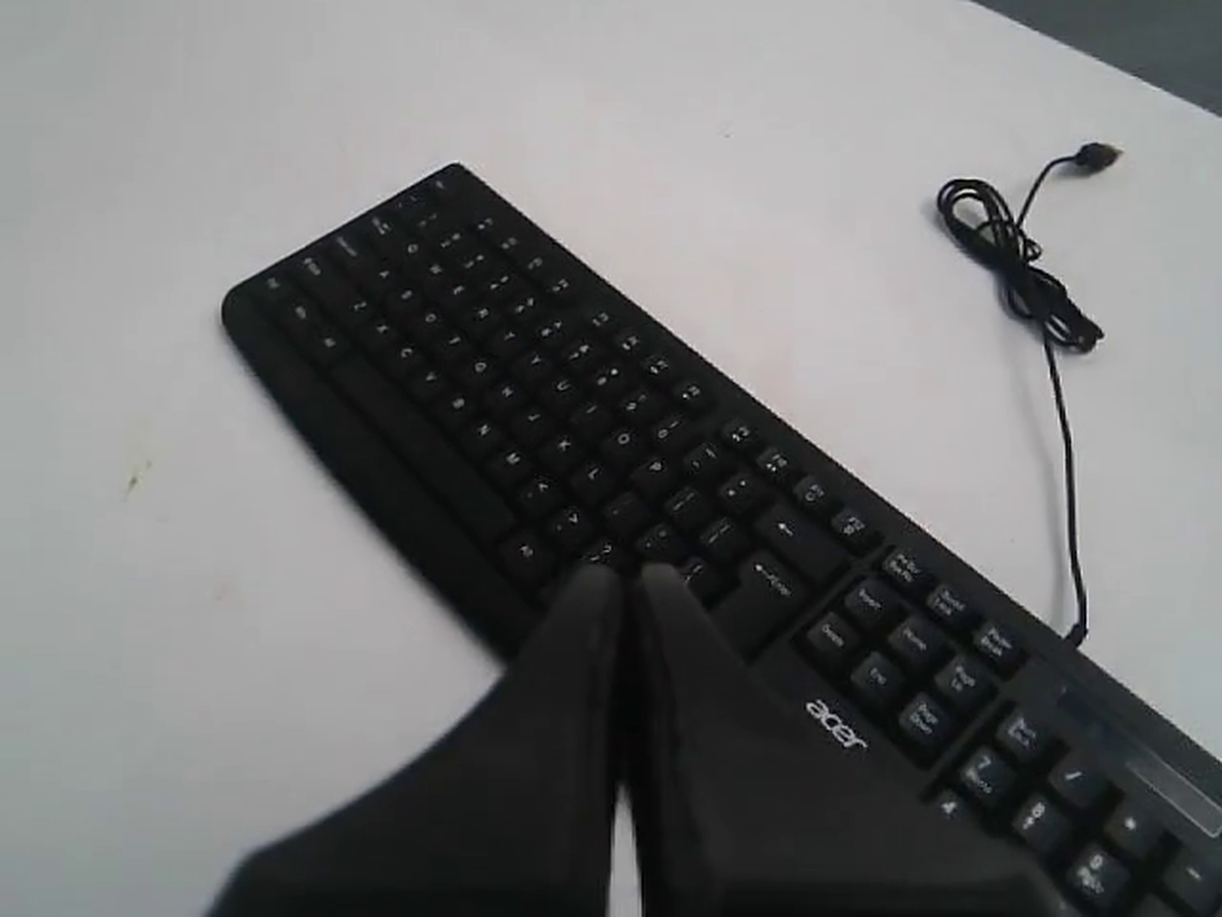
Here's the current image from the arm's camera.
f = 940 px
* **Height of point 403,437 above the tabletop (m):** 0.018
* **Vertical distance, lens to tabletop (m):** 0.323
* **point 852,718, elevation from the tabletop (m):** 0.020
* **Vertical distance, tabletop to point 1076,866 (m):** 0.023
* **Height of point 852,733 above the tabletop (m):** 0.020
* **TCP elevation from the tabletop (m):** 0.207
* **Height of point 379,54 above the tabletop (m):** 0.000
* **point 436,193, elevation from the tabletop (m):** 0.021
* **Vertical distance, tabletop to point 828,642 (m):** 0.022
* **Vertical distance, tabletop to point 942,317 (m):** 0.000
